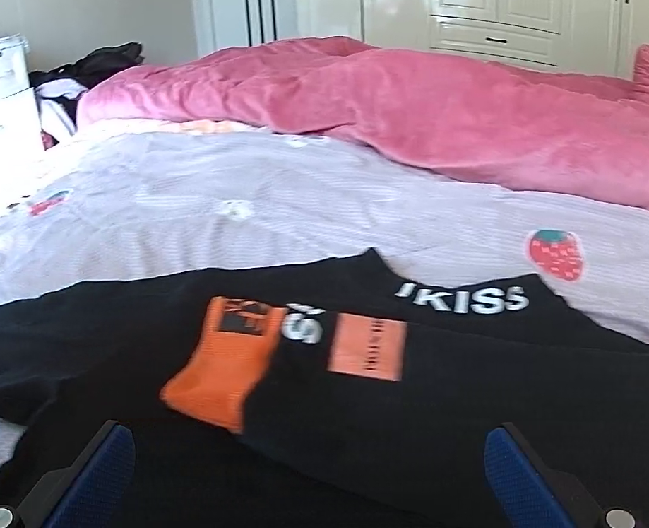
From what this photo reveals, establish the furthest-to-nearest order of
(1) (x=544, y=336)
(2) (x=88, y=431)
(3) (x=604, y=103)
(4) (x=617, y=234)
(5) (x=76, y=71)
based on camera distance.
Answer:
1. (5) (x=76, y=71)
2. (3) (x=604, y=103)
3. (4) (x=617, y=234)
4. (1) (x=544, y=336)
5. (2) (x=88, y=431)

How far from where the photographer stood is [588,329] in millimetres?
268

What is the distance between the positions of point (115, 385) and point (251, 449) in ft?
0.312

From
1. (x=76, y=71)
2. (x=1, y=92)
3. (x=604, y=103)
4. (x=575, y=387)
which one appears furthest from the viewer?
(x=76, y=71)

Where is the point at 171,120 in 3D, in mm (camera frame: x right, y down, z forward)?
(-297, -287, 784)

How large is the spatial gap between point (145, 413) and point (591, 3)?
2921mm

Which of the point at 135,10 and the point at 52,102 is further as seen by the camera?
the point at 135,10

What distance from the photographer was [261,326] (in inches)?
10.52

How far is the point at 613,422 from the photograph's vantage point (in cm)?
19.9

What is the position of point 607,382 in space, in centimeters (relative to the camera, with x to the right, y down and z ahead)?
(17.8, 6.9, 22.1)

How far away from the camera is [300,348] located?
0.258 metres

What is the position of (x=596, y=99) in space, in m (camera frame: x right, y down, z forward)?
(0.359, -0.227, 0.464)

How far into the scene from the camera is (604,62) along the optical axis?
2057 mm

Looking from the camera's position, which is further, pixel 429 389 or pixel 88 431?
pixel 429 389

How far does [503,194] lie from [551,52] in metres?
2.396

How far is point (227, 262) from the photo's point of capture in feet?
1.182

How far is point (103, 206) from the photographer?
455mm

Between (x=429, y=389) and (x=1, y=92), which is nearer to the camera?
(x=429, y=389)

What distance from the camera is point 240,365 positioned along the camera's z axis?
245 mm

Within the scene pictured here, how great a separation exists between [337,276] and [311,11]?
8.457 feet

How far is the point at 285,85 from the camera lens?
688mm

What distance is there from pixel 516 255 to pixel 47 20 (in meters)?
2.452

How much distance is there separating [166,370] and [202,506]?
9.3 centimetres
